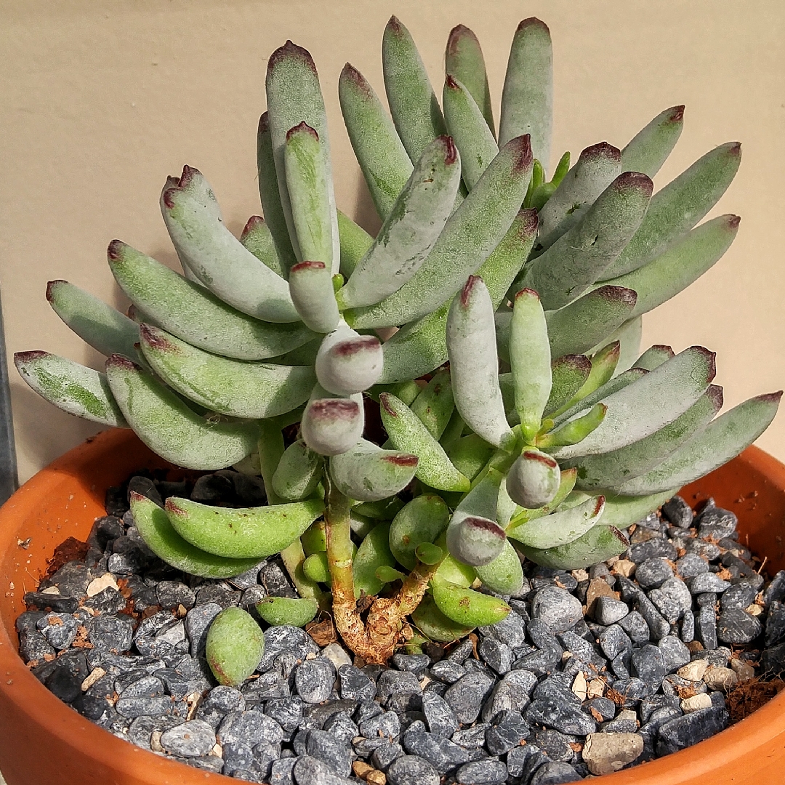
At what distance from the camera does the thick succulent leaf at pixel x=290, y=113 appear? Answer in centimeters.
Roughly 27.9 cm
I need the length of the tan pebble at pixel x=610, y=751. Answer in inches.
Roughly 0.5 in
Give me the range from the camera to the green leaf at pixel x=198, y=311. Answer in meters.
Roughly 0.271 m
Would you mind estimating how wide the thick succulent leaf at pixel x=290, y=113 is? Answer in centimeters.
Roughly 1.2 cm
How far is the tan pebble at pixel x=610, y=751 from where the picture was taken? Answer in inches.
Roughly 11.4 in
